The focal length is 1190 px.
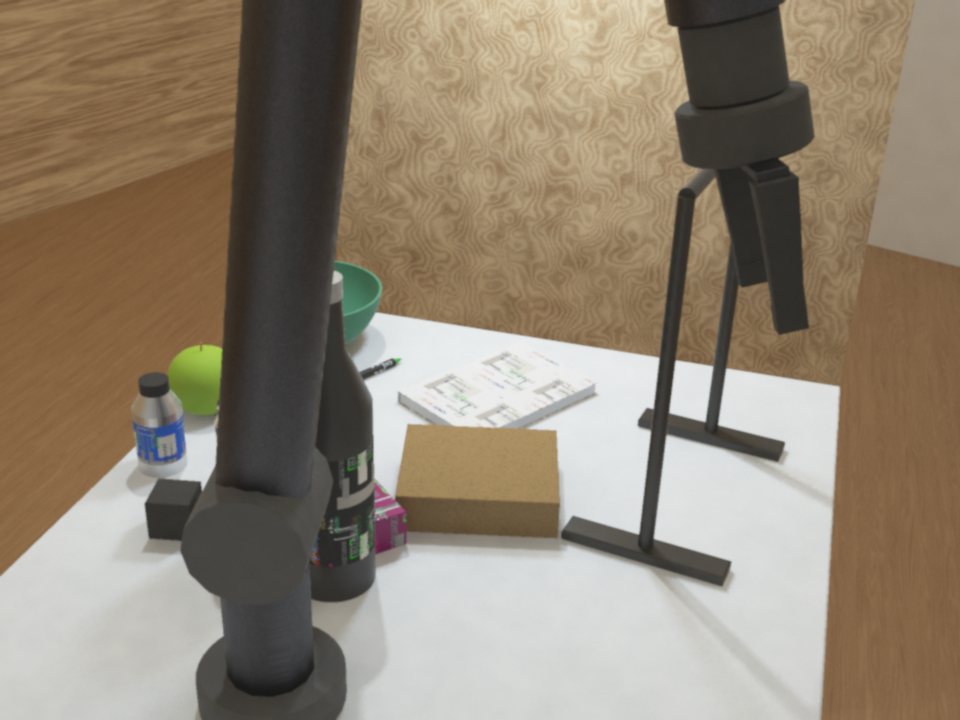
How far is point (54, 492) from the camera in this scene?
2469 millimetres

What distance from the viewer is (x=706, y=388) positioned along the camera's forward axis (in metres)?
1.424

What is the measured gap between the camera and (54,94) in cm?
373.0

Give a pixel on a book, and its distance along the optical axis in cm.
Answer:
[498, 390], 137.4 cm

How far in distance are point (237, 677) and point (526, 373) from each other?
601 millimetres

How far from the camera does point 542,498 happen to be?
1140 millimetres

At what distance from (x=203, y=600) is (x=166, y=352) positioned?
2.049 metres

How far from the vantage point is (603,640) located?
102.8 centimetres

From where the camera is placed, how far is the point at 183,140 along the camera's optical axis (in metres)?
4.235

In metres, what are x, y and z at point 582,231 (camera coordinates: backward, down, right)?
(-1.657, -0.179, 0.143)

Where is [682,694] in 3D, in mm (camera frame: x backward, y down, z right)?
(-974, 274, 166)

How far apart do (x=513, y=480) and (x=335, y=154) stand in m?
0.522

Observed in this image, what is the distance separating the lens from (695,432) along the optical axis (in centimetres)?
131.3

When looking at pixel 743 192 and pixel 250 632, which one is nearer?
pixel 743 192

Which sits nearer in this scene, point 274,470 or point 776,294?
point 776,294

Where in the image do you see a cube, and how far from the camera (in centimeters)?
(170, 507), 111.4 centimeters

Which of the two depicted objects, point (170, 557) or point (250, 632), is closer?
point (250, 632)

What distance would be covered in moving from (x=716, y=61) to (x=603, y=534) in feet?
1.881

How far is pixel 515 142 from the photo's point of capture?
1.626m
